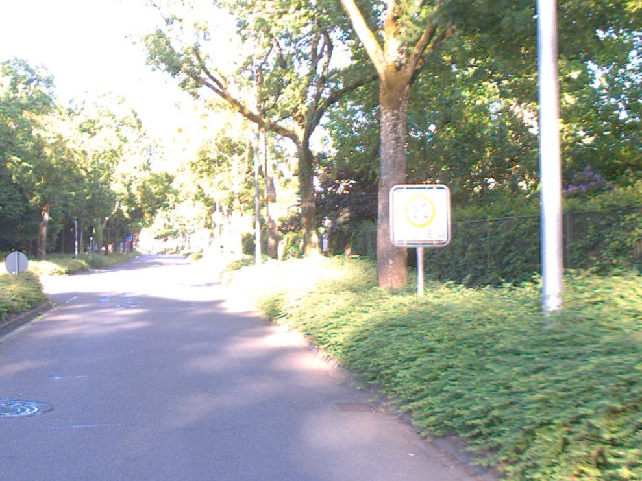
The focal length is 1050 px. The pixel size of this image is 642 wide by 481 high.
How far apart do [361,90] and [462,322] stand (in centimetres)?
1835

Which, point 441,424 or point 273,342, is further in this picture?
point 273,342

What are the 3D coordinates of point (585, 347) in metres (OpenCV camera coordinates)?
(1.67, 0.65, 6.82)

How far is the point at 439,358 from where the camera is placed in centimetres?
889

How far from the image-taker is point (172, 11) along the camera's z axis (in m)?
25.8

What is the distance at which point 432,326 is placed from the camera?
9.35m

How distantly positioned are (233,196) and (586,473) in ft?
169

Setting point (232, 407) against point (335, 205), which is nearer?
point (232, 407)

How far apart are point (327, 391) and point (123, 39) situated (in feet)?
57.8

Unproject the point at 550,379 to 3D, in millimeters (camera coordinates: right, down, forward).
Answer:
(1393, 806, 6514)

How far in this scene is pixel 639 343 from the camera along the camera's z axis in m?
6.23

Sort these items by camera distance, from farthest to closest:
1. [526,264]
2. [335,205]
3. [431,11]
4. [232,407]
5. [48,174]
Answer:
[48,174], [335,205], [526,264], [431,11], [232,407]

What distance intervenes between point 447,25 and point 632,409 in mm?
10206

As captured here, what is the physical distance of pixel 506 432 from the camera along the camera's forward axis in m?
6.73

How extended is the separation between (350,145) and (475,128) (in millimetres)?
9418

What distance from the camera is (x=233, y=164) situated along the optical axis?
57767 millimetres

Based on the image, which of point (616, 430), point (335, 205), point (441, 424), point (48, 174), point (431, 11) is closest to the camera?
point (616, 430)

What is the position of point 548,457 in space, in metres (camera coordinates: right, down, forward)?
(1.32, 1.20, 6.23)

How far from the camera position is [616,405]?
567cm

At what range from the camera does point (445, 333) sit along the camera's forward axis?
346 inches

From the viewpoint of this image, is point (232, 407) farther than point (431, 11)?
No

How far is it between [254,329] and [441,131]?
53.2 ft

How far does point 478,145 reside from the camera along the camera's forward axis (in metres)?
33.6
